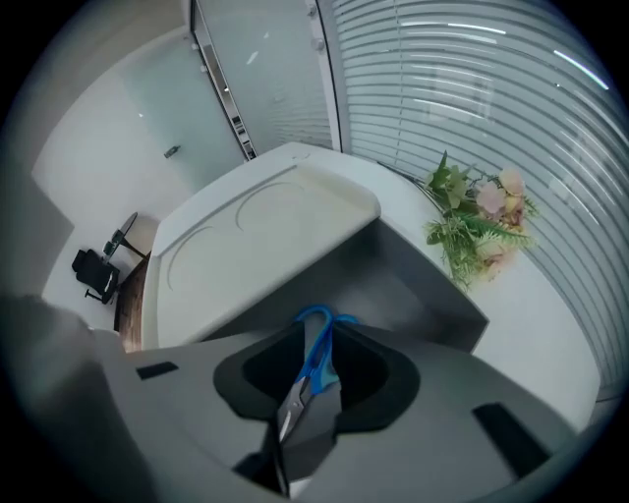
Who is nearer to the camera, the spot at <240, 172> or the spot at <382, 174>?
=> the spot at <382, 174>
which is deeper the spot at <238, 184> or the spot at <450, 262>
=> the spot at <238, 184>
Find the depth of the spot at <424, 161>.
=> 239 millimeters
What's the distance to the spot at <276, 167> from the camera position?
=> 385 millimeters
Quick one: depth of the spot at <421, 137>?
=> 209 millimeters
